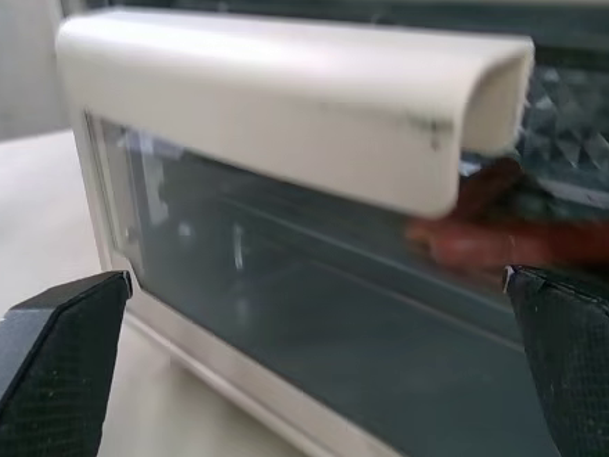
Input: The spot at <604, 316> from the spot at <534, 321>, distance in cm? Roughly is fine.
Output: ~2 cm
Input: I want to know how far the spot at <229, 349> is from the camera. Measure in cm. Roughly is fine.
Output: ~24 cm
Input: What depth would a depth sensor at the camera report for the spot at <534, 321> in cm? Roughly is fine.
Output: ~9 cm
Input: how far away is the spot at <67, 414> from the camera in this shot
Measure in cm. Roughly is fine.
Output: ~7 cm
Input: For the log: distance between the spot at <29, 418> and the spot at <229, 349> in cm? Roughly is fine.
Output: ~18 cm
